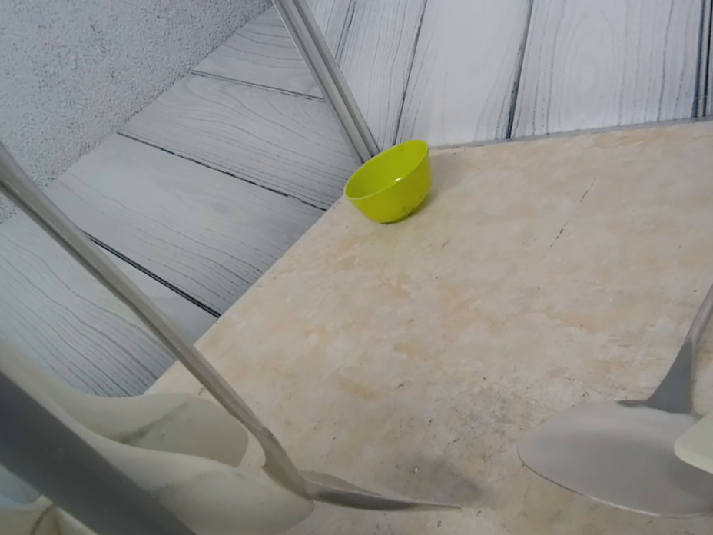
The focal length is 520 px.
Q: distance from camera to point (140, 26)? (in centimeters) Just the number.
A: 70.1
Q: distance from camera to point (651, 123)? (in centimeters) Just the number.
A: 52.1
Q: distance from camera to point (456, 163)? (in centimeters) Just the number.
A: 65.2
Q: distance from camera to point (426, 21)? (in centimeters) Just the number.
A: 66.7
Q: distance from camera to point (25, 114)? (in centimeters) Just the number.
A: 63.5
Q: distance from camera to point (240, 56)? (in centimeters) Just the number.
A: 77.2
